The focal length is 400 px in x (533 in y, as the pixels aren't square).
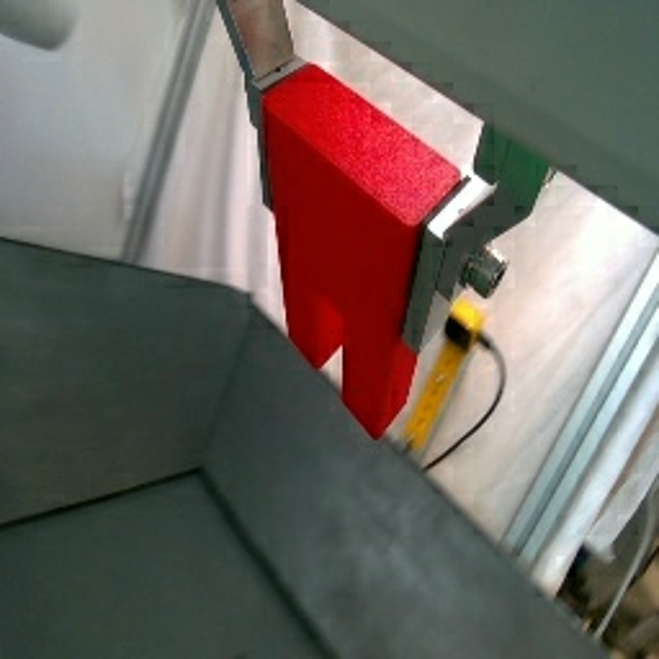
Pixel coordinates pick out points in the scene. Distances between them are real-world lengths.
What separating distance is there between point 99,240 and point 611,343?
3.479ft

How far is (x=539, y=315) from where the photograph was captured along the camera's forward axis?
567 millimetres

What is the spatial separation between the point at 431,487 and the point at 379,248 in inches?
18.25

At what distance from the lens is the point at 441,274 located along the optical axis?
0.109 meters

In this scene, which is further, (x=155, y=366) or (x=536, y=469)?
(x=536, y=469)

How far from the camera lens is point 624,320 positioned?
51.3 centimetres

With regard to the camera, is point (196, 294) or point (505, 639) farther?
point (196, 294)

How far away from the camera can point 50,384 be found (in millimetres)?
414

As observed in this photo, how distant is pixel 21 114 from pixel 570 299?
100.8 cm

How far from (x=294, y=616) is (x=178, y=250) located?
2.223 ft

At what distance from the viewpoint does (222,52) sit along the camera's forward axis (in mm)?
896

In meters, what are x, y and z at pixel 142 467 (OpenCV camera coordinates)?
(-0.218, 0.123, 0.488)

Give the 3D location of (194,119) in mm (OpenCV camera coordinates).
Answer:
(-295, -369, 928)

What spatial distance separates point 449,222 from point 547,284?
548 millimetres

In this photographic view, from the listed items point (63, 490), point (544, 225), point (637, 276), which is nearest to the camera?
point (63, 490)

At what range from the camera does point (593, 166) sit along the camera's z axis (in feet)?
0.208

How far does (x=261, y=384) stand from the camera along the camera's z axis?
2.025 feet

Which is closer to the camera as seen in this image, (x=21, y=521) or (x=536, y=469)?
(x=21, y=521)

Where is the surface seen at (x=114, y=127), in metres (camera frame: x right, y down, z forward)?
(-0.479, -0.355, 0.924)

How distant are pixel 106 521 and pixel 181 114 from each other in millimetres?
746

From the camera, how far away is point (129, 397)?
485 millimetres

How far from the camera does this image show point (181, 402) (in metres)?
0.546

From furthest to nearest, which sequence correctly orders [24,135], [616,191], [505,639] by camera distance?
[24,135]
[505,639]
[616,191]
